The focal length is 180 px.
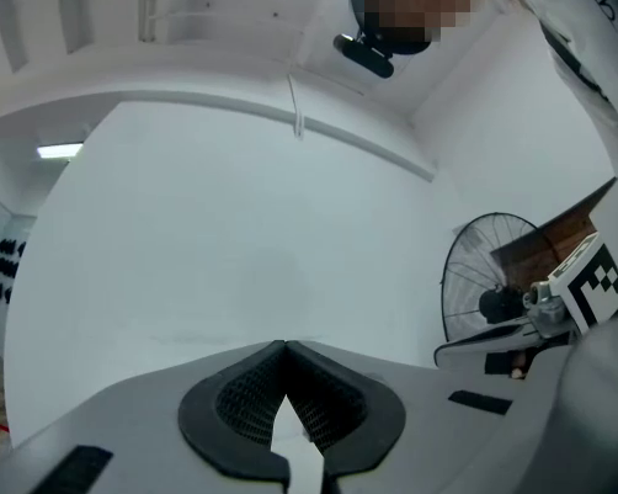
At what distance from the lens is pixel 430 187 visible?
138.3 cm

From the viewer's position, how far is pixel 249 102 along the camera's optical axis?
2.584 feet

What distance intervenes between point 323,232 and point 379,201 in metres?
0.44

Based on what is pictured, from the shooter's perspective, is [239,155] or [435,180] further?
[435,180]

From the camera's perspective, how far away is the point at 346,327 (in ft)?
1.89

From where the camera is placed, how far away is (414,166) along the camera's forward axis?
1.31 meters

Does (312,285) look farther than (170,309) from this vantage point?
Yes

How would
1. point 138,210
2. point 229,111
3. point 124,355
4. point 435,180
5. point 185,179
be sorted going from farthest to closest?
point 435,180 > point 229,111 > point 185,179 > point 138,210 > point 124,355

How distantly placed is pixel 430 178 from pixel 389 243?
1.02m

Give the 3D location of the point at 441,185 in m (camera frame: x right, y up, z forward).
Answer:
(1.135, 0.517, 1.417)

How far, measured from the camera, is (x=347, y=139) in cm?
108.2

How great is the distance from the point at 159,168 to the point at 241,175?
0.31m

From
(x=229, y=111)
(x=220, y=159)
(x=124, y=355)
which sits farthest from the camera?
(x=229, y=111)

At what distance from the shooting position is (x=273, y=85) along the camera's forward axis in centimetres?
103.0

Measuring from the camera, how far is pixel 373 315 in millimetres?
642

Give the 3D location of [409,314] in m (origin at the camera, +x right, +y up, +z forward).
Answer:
(0.424, -0.278, 0.723)

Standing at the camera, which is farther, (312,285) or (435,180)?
(435,180)

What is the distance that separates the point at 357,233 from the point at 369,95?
1785 mm

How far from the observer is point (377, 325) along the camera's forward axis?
2.069ft

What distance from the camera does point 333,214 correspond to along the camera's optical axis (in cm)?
75.4

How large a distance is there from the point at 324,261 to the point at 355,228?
0.23 meters

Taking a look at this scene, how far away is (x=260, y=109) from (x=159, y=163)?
1.979ft

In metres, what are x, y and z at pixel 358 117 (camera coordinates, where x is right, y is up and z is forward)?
(0.399, 0.967, 1.247)
